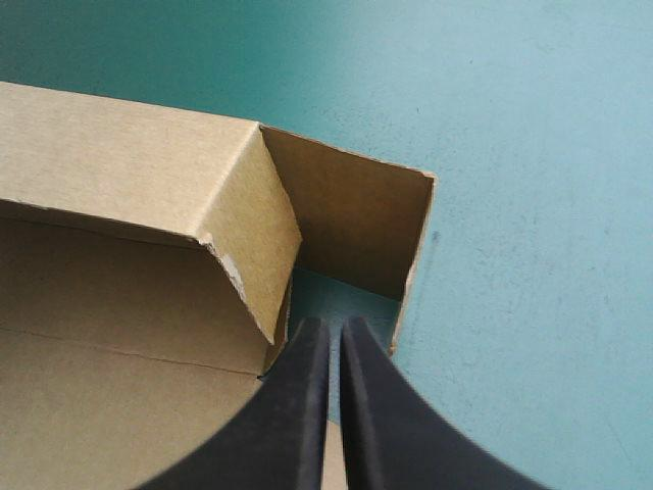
the spot at (39, 388) z-depth: 0.37 metres
the spot at (212, 229) z-depth: 0.23 metres
the spot at (406, 107) z-depth: 0.52 metres
the spot at (641, 179) z-depth: 0.47 metres
